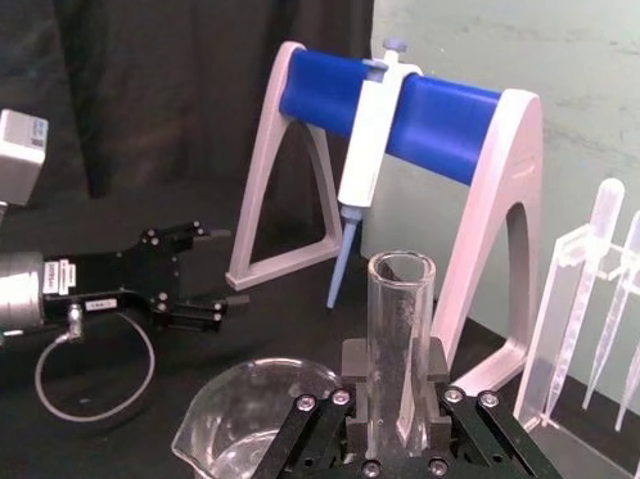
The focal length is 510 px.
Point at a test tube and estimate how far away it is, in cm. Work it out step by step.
Position in the image: (401, 275)
Edge pixels: (366, 354), (428, 355)
Apparent span = √((428 − 366)² + (355 − 354)²) = 62 px
True span ≈ 1.7 cm
Distance = focal length × true span / apparent span = 510 × 1.7 / 62 = 14.0 cm
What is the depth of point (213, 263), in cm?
64.4
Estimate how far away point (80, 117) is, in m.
0.752
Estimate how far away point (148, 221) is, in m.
0.746
